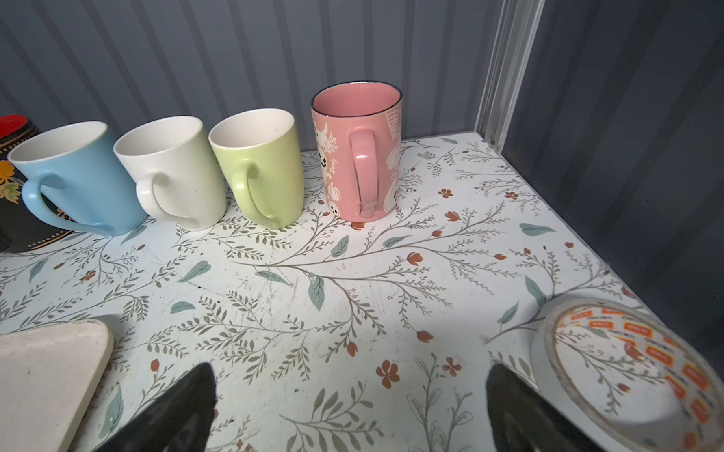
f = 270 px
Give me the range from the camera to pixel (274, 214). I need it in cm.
27.9 cm
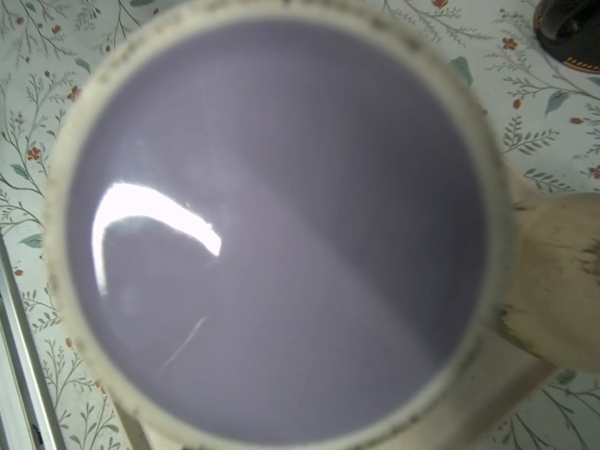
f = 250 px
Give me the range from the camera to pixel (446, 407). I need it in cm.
21.0 cm
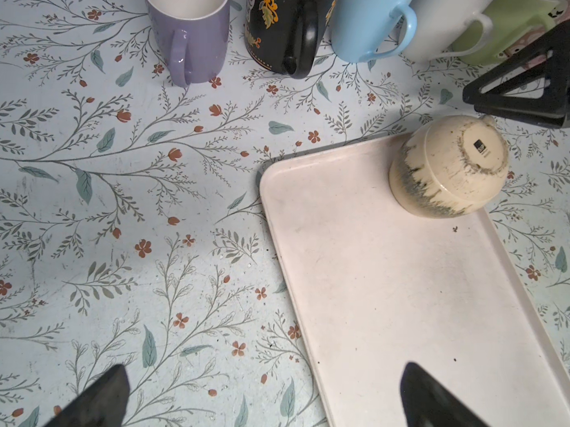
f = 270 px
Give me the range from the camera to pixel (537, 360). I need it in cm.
32.8 cm
